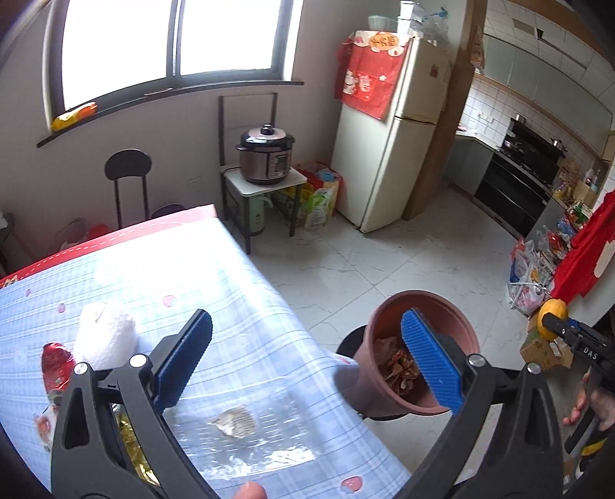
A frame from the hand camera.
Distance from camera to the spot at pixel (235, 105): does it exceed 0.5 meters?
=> Yes.
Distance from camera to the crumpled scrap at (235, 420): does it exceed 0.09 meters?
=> Yes.
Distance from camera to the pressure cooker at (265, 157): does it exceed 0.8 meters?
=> Yes.
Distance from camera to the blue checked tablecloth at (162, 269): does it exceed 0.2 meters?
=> Yes.
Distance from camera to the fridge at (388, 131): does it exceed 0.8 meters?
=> Yes.
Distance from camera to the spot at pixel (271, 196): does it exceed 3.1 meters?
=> No.
